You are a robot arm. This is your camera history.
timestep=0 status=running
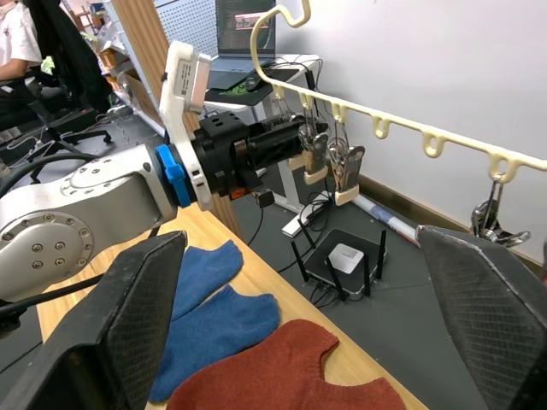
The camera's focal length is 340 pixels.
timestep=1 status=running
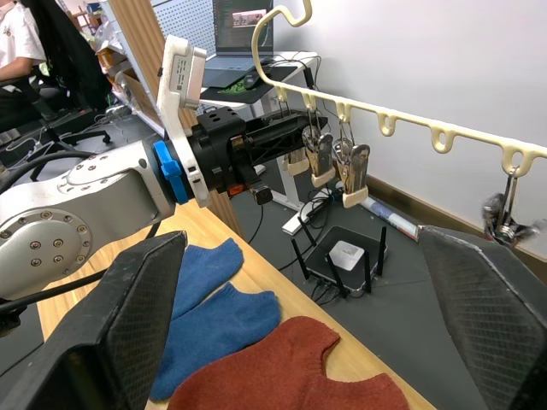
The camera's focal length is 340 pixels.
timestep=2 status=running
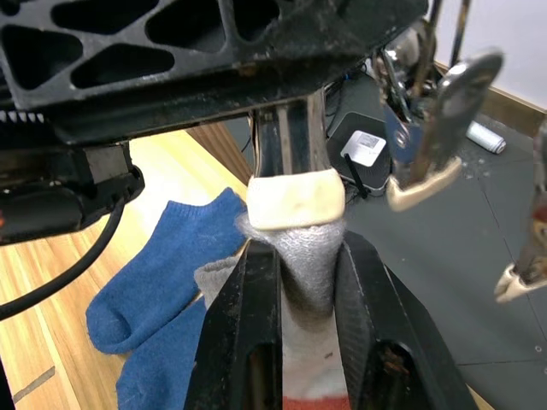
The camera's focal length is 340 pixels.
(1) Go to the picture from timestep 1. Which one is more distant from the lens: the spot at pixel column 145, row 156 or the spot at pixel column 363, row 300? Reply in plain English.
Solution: I think the spot at pixel column 363, row 300.
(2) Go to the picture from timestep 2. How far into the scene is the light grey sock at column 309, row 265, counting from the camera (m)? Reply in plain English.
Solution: Depth: 0.080 m.
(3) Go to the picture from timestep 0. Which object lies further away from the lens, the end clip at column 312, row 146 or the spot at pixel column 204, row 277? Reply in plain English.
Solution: That's the spot at pixel column 204, row 277.
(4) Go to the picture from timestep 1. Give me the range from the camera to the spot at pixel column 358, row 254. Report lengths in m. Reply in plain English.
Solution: I'd say 1.152 m.
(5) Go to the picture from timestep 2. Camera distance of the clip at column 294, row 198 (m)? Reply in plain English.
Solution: I'd say 0.076 m.
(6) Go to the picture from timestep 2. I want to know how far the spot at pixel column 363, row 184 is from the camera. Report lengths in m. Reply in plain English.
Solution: 0.966 m, roughly.
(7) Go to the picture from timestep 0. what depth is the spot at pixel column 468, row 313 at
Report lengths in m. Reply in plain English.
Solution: 0.079 m.
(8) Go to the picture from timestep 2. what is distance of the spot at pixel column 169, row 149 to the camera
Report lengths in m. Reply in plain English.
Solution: I'd estimate 0.394 m.
